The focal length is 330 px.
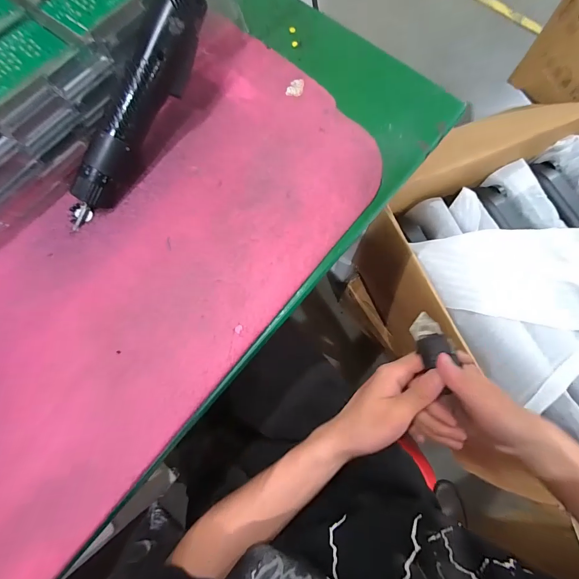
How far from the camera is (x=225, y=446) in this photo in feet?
1.57

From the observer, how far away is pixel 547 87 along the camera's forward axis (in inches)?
30.60

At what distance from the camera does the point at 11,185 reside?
28.3cm

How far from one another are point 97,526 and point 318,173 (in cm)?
33.0

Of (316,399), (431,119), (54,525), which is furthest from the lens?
(316,399)

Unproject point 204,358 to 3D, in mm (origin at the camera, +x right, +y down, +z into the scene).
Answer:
(-69, 56, 280)

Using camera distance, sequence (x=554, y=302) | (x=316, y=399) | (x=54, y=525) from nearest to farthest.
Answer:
1. (x=54, y=525)
2. (x=316, y=399)
3. (x=554, y=302)

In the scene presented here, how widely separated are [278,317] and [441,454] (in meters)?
0.82

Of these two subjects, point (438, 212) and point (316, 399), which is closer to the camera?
point (316, 399)

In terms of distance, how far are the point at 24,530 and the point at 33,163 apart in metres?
0.28

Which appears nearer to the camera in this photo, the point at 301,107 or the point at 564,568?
the point at 301,107

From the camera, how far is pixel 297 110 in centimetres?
32.2

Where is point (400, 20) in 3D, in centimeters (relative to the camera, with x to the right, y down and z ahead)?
(54.9, -132.1, 153.4)

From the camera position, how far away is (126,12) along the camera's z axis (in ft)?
0.89

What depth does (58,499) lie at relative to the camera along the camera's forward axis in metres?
0.27

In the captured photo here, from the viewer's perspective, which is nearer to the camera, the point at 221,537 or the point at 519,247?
the point at 221,537

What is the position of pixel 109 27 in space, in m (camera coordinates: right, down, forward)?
(-0.148, -0.217, 0.271)

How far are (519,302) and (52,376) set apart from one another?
0.72 meters

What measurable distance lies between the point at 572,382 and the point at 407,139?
52.5cm

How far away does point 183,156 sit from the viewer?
0.32 meters

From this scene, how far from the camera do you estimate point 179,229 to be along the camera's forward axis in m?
0.30

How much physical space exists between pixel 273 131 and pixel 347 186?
9.4cm

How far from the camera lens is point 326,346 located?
103.9 centimetres
